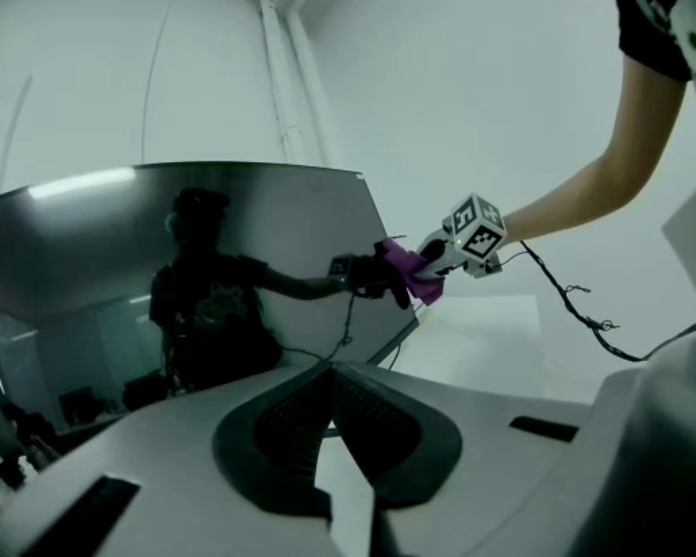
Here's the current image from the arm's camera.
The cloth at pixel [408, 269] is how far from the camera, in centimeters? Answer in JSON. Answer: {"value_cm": 41.7}
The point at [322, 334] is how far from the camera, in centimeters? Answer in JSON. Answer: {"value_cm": 28.4}
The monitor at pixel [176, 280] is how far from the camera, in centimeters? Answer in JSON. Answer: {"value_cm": 17.9}
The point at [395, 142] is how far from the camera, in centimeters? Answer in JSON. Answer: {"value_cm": 73.8}
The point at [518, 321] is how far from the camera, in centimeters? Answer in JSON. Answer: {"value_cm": 51.6}
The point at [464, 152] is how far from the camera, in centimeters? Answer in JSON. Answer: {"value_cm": 62.3}
